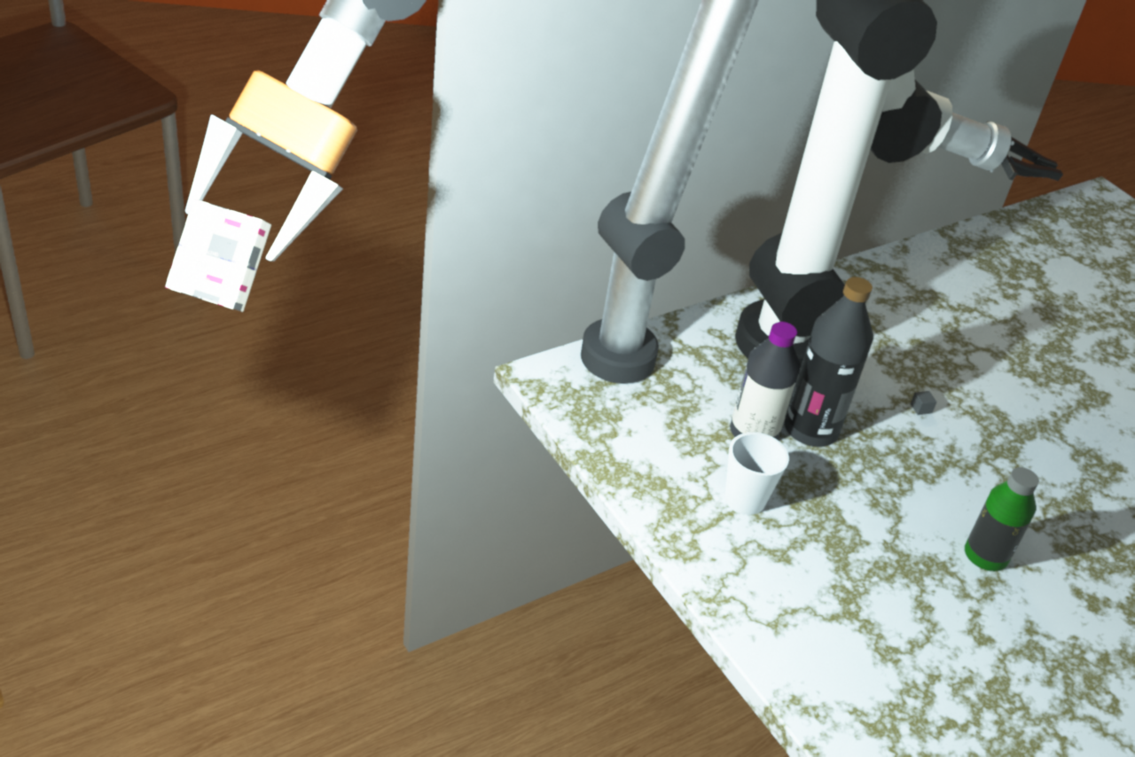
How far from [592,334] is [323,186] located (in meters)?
0.503

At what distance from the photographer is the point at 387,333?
2875 mm

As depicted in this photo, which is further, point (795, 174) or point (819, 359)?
point (795, 174)

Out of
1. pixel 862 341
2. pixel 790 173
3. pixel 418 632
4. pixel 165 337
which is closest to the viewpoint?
pixel 862 341

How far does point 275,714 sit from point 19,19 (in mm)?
2420

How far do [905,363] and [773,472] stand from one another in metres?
0.385

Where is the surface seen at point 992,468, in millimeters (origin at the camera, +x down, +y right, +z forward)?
(110, 521, 1618)

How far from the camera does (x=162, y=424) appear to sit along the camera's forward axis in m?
2.596

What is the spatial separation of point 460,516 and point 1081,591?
3.167ft

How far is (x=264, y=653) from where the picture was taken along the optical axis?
7.312 feet

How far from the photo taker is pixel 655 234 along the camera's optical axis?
1.507 metres

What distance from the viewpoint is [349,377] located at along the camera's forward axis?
2.758 m

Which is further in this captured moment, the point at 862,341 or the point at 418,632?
the point at 418,632

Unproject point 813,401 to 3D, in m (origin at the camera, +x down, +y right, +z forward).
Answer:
(0.028, 0.292, 1.567)

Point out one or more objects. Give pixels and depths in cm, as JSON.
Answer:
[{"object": "block", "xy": [923, 402], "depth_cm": 166.2}]

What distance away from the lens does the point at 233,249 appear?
1.257 m

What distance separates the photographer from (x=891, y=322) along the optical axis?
5.951 feet

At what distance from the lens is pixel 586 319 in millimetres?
1951
